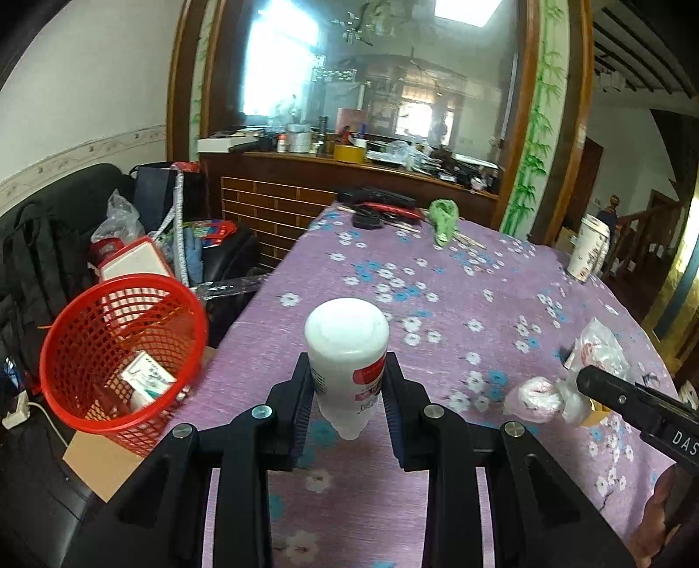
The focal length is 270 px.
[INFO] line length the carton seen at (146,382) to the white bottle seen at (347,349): 29.9 centimetres
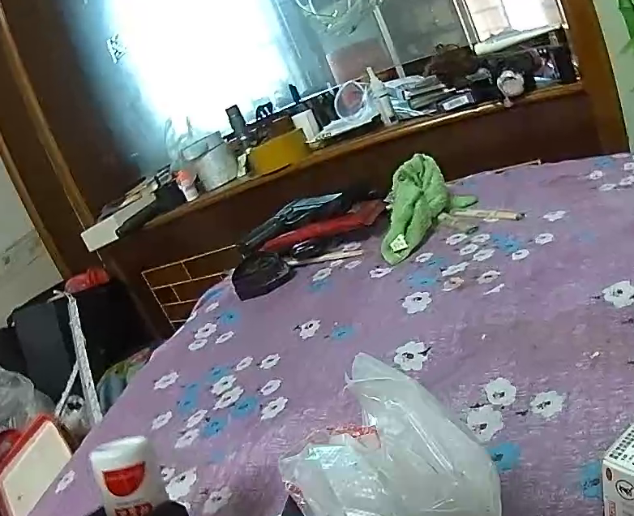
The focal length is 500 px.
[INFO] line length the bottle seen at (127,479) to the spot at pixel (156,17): 122.4 centimetres
